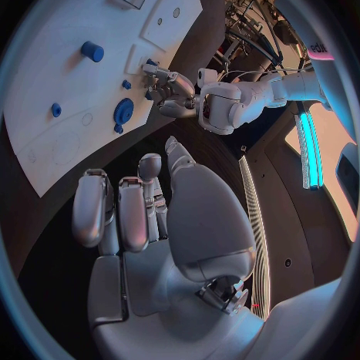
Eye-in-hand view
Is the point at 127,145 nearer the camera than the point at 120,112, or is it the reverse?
point at 120,112
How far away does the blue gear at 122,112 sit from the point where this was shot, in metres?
0.205
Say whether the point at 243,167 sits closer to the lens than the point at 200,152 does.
no
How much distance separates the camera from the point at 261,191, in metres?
1.592
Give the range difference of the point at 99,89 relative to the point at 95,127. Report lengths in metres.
-0.050
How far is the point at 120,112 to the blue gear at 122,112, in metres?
0.006
